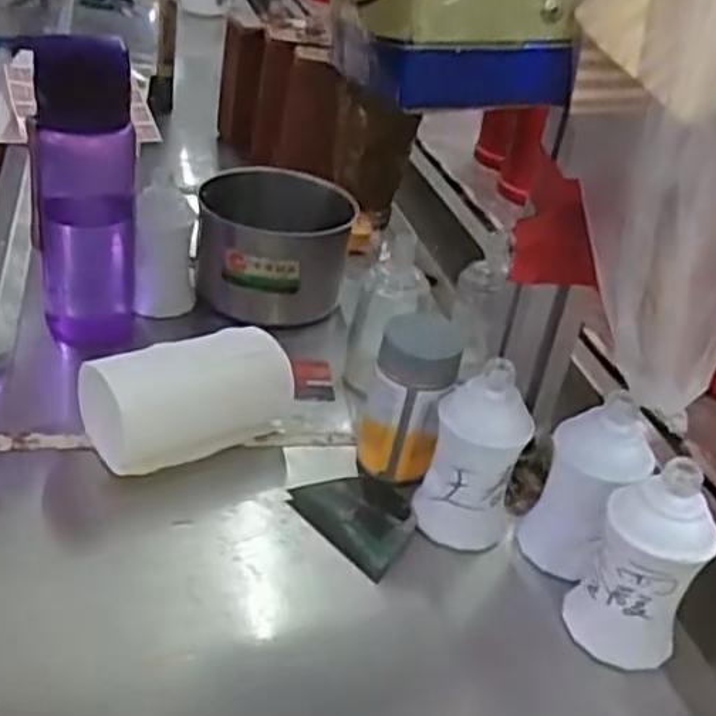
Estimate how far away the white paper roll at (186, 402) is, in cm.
58.2
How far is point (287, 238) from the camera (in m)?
0.690
